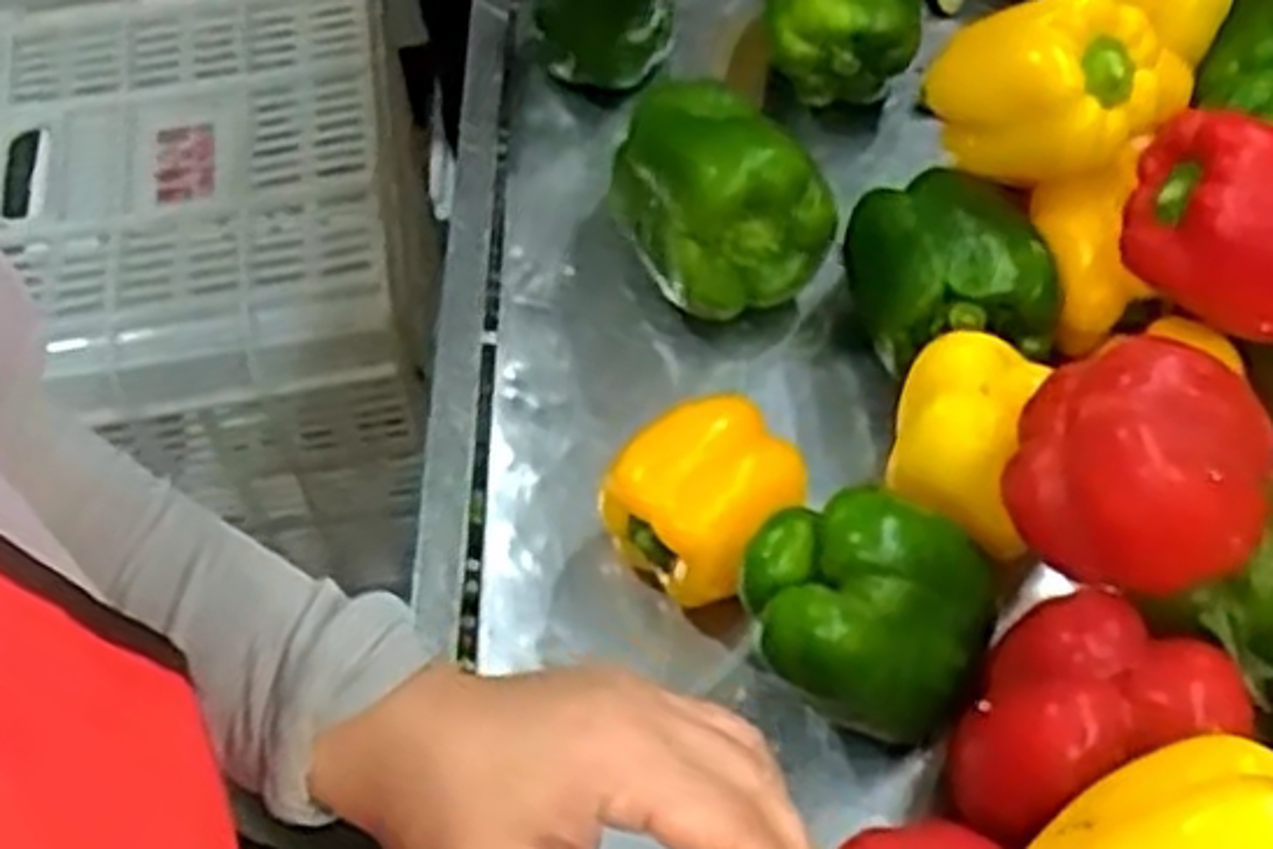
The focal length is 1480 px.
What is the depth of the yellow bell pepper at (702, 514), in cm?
60.0
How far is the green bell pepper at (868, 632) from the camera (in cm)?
55.2
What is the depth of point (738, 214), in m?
0.658
